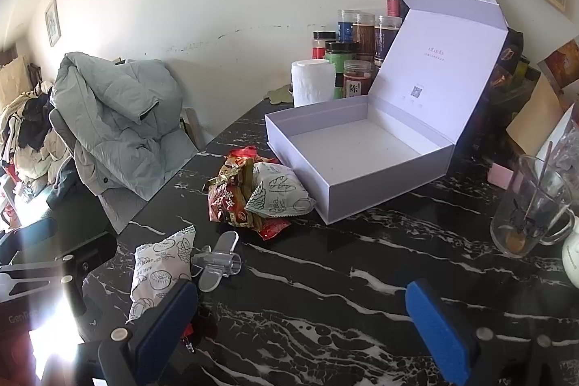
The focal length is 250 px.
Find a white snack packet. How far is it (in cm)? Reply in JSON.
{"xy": [279, 195], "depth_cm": 28.3}
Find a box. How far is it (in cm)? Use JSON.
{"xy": [356, 152], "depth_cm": 40.3}
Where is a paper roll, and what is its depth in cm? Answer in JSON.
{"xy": [313, 77], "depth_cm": 41.2}
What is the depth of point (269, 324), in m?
0.216
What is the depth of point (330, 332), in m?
0.207
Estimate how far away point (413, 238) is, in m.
0.275
